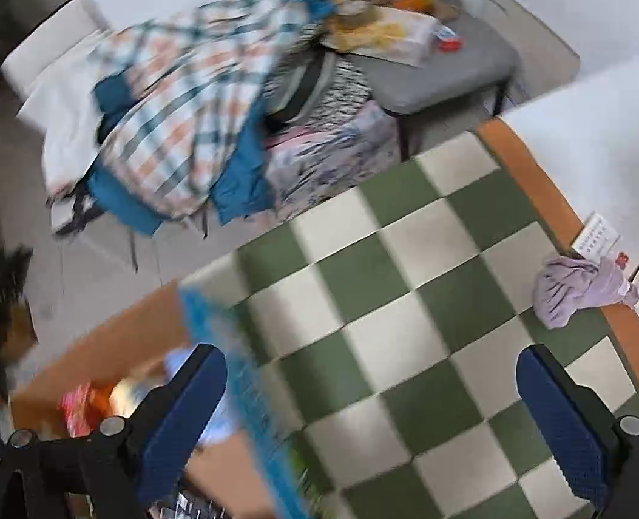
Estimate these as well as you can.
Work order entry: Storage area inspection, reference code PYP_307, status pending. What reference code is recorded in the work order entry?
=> PYP_307
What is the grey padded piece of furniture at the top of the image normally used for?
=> It is normally used for sitting on.
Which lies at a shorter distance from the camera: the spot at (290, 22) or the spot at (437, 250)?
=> The spot at (437, 250).
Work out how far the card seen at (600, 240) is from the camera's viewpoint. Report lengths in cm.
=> 32.5 cm.
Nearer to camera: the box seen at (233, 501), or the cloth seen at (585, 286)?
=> The cloth.
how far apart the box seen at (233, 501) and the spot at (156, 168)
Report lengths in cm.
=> 75.2 cm.
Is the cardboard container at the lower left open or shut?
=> The cardboard container is open.
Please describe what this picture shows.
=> The picture shows a view from above of a green and cream checkered surface with a crumpled cloth on it, an open cardboard box of assorted items, two dark gripper fingers, and a chair and a grey stool in the background.
